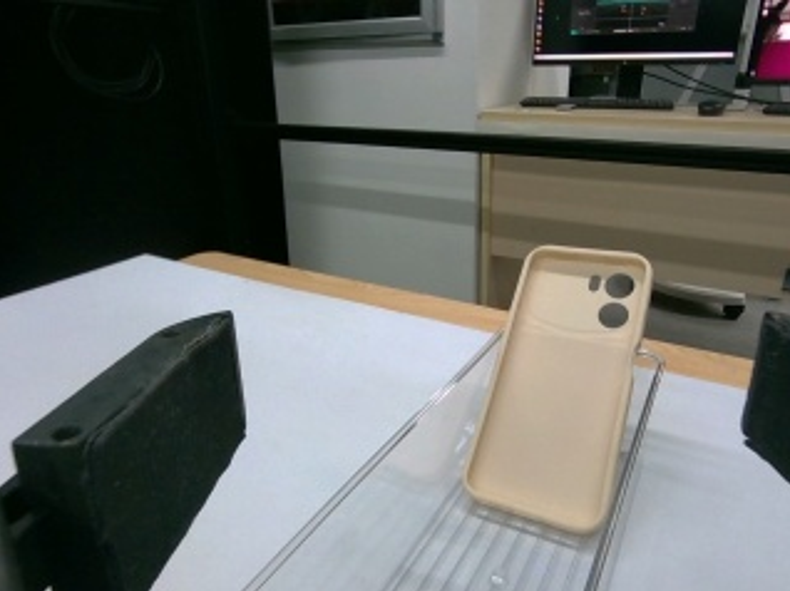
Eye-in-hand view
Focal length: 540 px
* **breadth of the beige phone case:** 8 cm
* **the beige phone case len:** 17 cm
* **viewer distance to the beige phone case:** 29 cm
